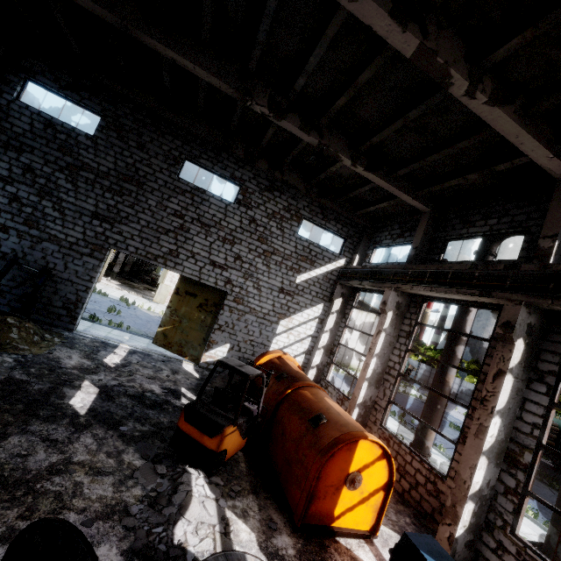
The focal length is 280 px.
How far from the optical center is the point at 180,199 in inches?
511

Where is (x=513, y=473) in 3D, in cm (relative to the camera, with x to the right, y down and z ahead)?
(546, 453, 658)

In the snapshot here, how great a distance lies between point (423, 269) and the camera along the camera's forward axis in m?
10.2

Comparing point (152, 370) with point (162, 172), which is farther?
point (162, 172)

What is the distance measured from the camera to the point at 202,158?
13.2 m

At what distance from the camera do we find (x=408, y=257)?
462 inches

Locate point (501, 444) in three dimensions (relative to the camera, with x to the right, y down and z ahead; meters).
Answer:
(5.37, 3.99, 6.80)

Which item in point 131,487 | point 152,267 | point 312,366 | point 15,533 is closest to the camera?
point 15,533

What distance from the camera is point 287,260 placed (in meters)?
14.7

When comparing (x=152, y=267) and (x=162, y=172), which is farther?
(x=152, y=267)

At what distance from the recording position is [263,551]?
513 cm

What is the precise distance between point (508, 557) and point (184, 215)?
1484cm

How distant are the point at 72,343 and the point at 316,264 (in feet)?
37.6

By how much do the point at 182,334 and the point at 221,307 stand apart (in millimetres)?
2437

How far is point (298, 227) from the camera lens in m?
14.8

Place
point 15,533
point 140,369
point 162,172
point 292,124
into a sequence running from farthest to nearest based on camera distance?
point 162,172 → point 140,369 → point 292,124 → point 15,533

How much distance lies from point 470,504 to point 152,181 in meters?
15.3

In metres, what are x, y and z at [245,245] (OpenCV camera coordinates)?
(-1.73, -1.73, 14.02)

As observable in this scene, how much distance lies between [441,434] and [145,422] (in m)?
8.53

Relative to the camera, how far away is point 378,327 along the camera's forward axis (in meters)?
11.4

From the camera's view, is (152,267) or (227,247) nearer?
(227,247)

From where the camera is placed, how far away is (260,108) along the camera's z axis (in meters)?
9.36

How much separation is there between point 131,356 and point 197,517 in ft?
26.9
